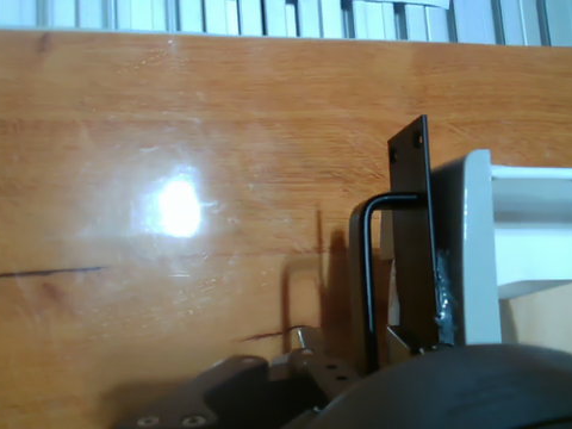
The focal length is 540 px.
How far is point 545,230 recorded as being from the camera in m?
0.326

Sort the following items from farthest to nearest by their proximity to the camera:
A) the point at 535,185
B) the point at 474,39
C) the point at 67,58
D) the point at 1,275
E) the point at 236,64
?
the point at 474,39 → the point at 236,64 → the point at 67,58 → the point at 1,275 → the point at 535,185

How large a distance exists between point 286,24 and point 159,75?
10.9 cm

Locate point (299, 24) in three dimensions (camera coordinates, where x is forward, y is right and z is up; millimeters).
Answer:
(423, 11, 148)

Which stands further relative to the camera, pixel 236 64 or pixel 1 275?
pixel 236 64

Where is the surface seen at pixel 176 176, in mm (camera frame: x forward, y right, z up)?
(381, -78, 27)

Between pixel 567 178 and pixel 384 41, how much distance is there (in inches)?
9.41

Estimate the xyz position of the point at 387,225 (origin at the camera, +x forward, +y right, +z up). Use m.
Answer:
(0.289, 0.054, -0.006)

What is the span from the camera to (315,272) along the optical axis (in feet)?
1.304

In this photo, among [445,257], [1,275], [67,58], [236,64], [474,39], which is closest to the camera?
[445,257]

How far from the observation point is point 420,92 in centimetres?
43.7

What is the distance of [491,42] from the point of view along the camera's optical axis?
464mm

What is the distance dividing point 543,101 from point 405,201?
28.5 cm

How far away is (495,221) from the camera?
1.045 ft

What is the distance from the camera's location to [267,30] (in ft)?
1.365

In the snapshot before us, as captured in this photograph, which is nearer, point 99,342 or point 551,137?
point 99,342

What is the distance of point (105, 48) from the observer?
380 mm

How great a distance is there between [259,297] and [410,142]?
7.03 inches

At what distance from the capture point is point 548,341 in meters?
0.261

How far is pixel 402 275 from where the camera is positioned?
261mm

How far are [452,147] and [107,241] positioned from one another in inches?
10.81

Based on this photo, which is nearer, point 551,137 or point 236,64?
point 236,64

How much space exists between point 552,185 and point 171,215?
23.8cm
